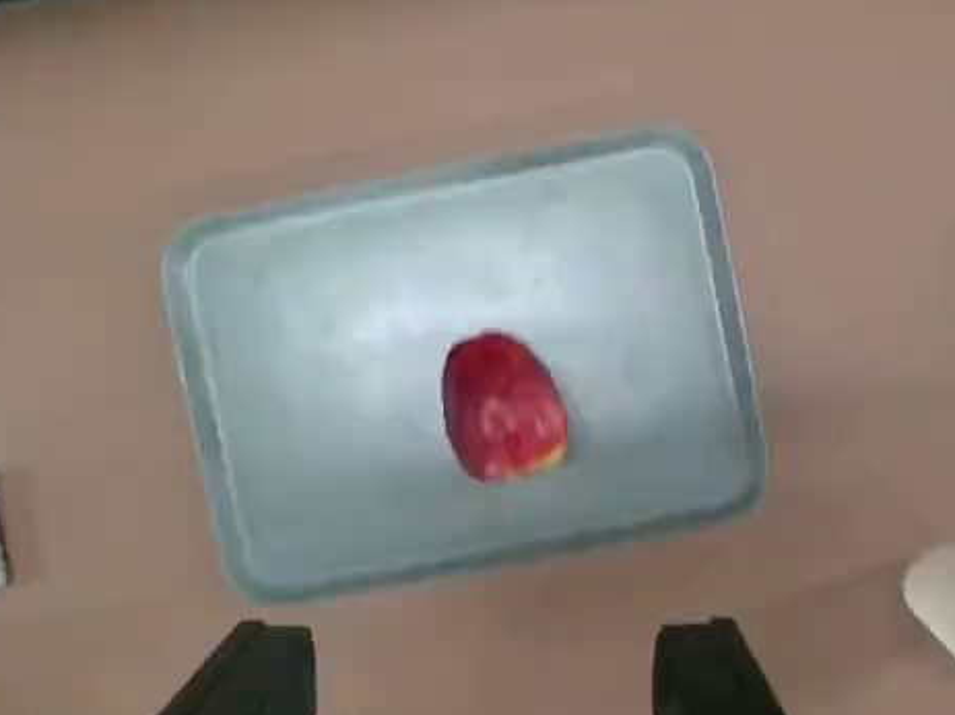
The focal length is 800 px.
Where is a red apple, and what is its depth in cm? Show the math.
Position in the image: (504, 409)
Edge pixels: (475, 338), (526, 475)
Apparent size = sqrt((526 - 475)**2 + (475 - 338)**2) = 146 px
Physical size ~ 8.3 cm
Distance = focal length * physical size / apparent size = 800 * 8.3 / 146 = 45.5 cm
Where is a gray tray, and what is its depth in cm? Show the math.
Position in the image: (316, 305)
Edge pixels: (191, 420), (738, 314)
Apparent size = sqrt((738 - 191)**2 + (420 - 314)**2) = 557 px
Physical size ~ 35.4 cm
Distance = focal length * physical size / apparent size = 800 * 35.4 / 557 = 50.8 cm
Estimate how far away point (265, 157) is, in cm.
50.4
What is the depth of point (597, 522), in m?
0.508
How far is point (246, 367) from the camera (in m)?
0.509
